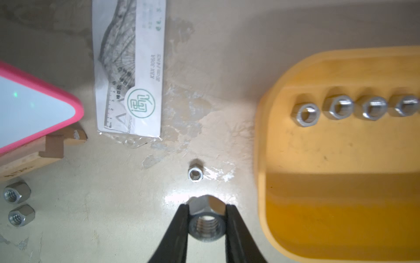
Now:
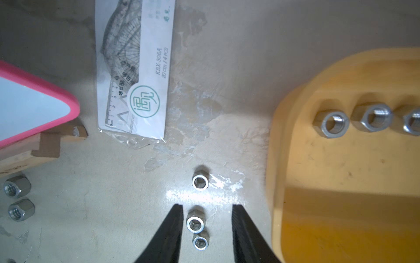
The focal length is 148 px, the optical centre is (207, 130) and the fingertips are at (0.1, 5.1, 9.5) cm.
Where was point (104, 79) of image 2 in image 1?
[102, 84]
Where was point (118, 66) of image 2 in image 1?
[115, 72]
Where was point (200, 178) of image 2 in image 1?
[195, 171]
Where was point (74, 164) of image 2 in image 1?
[74, 166]
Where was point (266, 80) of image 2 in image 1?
[248, 80]
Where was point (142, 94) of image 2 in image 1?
[139, 97]
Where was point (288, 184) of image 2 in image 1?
[273, 171]
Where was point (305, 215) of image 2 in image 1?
[290, 197]
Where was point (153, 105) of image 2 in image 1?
[149, 107]
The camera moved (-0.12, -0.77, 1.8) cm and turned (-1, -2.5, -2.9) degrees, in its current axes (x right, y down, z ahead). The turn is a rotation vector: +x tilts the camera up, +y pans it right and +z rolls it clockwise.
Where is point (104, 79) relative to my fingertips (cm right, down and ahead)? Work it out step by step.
In image 1: (102, 84)
Lens distortion: small
With the camera's turn undone = (102, 84) rotated by (1, 2.5, 2.9) degrees = (113, 78)
Disparity in x = 113 - 104 = 9 px, too small to triangulate
Depth ≈ 16.1 cm
Right of the camera ≈ -11.3 cm
Down from the camera ≈ -5.2 cm
From the fingertips = (right, down, depth) - fingertips = (-11.3, -5.2, 16.1) - (0.1, 5.1, 9.5) = (-11.4, -10.3, 6.6) cm
Between the fingers? no
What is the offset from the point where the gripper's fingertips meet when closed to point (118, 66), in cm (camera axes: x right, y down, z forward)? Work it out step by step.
In image 1: (115, 72)
Lens distortion: small
With the camera's turn undone = (115, 72) rotated by (1, 2.5, 2.9) degrees = (126, 66)
Disparity in x = 126 - 118 = 8 px, too small to triangulate
Depth ≈ 15.6 cm
Right of the camera ≈ -9.4 cm
Down from the camera ≈ -6.3 cm
From the fingertips = (right, down, depth) - fingertips = (-9.4, -6.3, 15.6) - (0.1, 5.1, 9.5) = (-9.5, -11.4, 6.1) cm
Between the fingers? no
